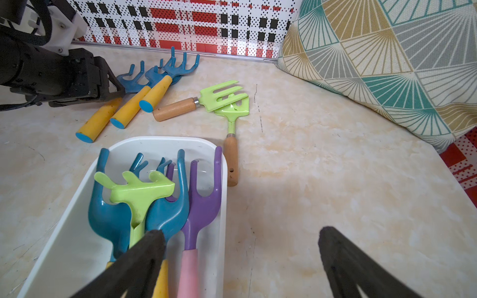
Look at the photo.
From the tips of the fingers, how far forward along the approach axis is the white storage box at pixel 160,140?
14.6 cm ahead.
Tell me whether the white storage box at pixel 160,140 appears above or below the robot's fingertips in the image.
The white storage box at pixel 160,140 appears above the robot's fingertips in the image.
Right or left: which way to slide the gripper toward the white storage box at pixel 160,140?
For the white storage box at pixel 160,140, it's left.
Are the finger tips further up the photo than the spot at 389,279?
Yes.
